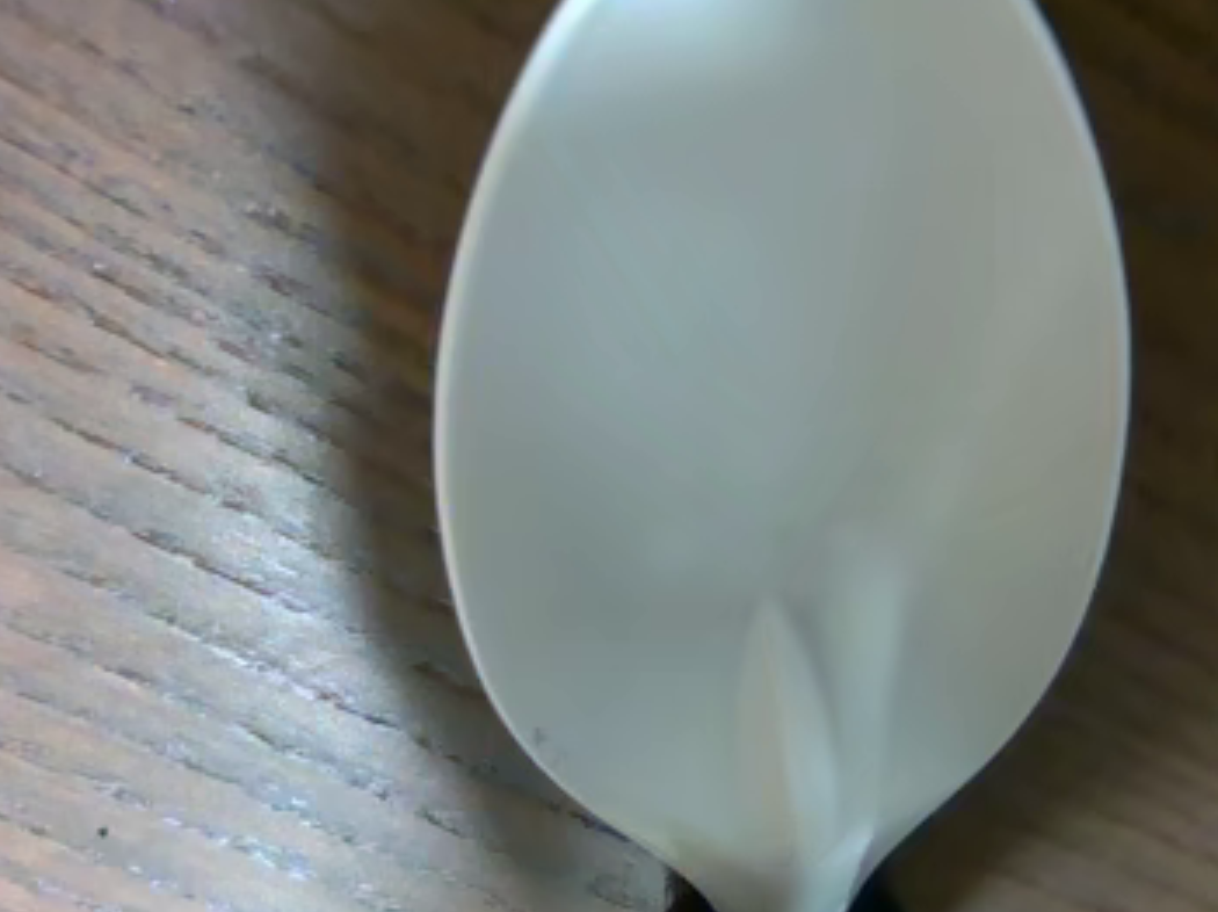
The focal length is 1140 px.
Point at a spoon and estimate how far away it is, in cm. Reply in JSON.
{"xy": [788, 349], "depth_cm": 6.9}
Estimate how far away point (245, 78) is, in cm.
6.2
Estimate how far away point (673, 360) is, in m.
0.069
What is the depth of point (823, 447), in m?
0.072
